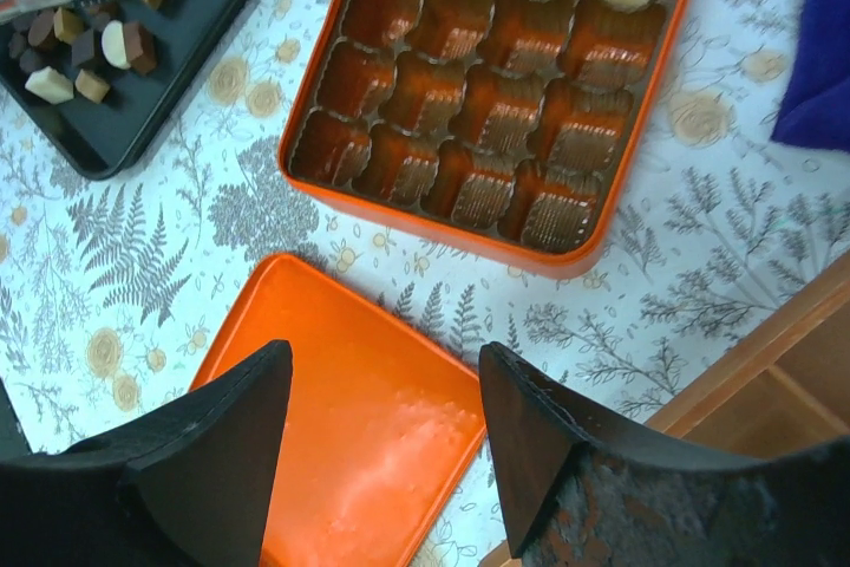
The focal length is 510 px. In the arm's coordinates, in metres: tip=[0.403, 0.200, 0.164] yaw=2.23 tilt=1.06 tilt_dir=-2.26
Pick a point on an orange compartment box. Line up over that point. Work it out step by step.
Orange compartment box: at (471, 111)
Where the gripper would land: (488, 356)
Error right in the picture ≈ -0.001 m
Error up in the picture ≈ 0.139 m
Picture right, in the arm's axes = (cos(yaw), sin(yaw)) = (cos(2.23), sin(2.23)) = (-0.612, 0.790)
Picture up, in the arm's axes = (-sin(yaw), cos(yaw)) = (-0.790, -0.612)
Move = error right × picture right + error up × picture up = -0.001 × (-0.612, 0.790) + 0.139 × (-0.790, -0.612) = (-0.109, -0.086) m
Goal = tip + move = (0.403, 0.200) + (-0.109, -0.086) = (0.294, 0.114) m
Distance to move = √((-0.109)² + (-0.086)²) = 0.139 m
Already lined up (within 0.02 m)? 0.139 ≥ 0.02, so no
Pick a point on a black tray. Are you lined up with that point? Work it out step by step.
Black tray: at (102, 135)
Where the gripper would land: (488, 356)
Error right in the picture ≈ -0.325 m
Error up in the picture ≈ 0.191 m
Picture right, in the arm's axes = (cos(yaw), sin(yaw)) = (cos(2.23), sin(2.23)) = (-0.612, 0.790)
Picture up, in the arm's axes = (-sin(yaw), cos(yaw)) = (-0.790, -0.612)
Move = error right × picture right + error up × picture up = -0.325 × (-0.612, 0.790) + 0.191 × (-0.790, -0.612) = (0.048, -0.374) m
Goal = tip + move = (0.403, 0.200) + (0.048, -0.374) = (0.451, -0.174) m
Distance to move = √(0.048² + (-0.374)²) = 0.377 m
Lined up (within 0.02 m)? 0.377 ≥ 0.02, so no
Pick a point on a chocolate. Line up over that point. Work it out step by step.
Chocolate: at (141, 52)
Where the gripper would land: (488, 356)
Error right in the picture ≈ -0.264 m
Error up in the picture ≈ 0.242 m
Picture right, in the arm's axes = (cos(yaw), sin(yaw)) = (cos(2.23), sin(2.23)) = (-0.612, 0.790)
Picture up, in the arm's axes = (-sin(yaw), cos(yaw)) = (-0.790, -0.612)
Move = error right × picture right + error up × picture up = -0.264 × (-0.612, 0.790) + 0.242 × (-0.790, -0.612) = (-0.030, -0.357) m
Goal = tip + move = (0.403, 0.200) + (-0.030, -0.357) = (0.373, -0.157) m
Distance to move = √((-0.030)² + (-0.357)²) = 0.358 m
Already lined up (within 0.02 m)? 0.358 ≥ 0.02, so no
